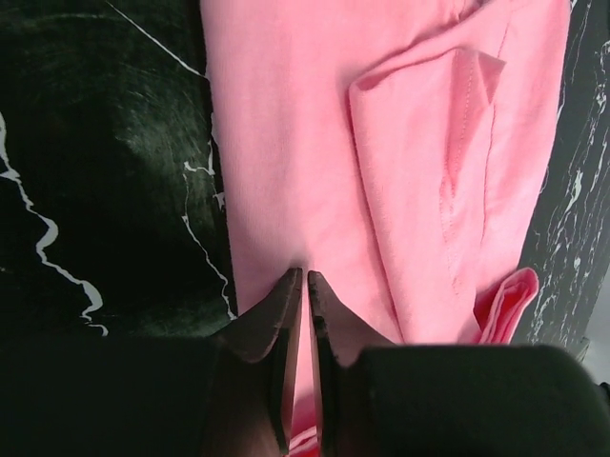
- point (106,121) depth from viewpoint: 3.7 inches
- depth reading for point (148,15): 3.7 inches
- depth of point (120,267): 4.3 inches
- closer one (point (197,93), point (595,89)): point (197,93)
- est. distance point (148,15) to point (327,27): 2.4 inches
